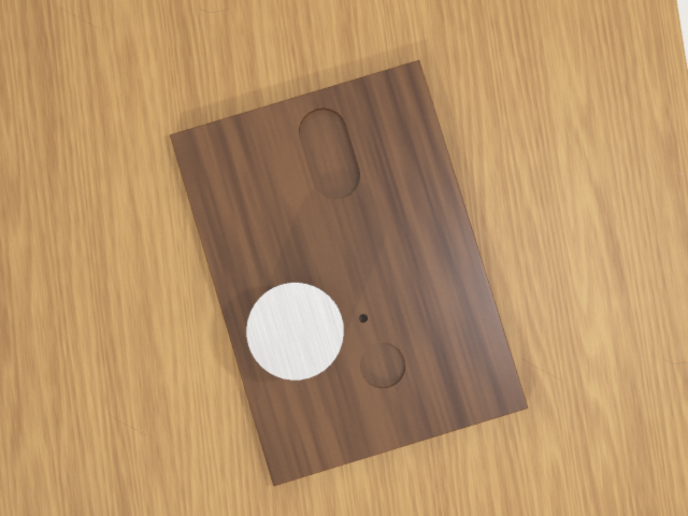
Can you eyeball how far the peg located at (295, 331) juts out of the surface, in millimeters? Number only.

37

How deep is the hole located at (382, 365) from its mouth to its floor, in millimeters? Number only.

4

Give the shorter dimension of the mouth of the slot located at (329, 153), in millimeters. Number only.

29

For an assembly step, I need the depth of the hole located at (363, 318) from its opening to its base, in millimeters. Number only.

8

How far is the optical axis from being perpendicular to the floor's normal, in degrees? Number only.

87

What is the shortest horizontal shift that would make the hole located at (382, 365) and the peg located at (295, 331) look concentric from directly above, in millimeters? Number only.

55

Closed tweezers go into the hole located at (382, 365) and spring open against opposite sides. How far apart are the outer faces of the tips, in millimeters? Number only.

27

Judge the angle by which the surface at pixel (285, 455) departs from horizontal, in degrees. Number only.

0

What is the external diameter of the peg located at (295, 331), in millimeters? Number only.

54

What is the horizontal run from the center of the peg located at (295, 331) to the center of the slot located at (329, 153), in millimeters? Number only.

107

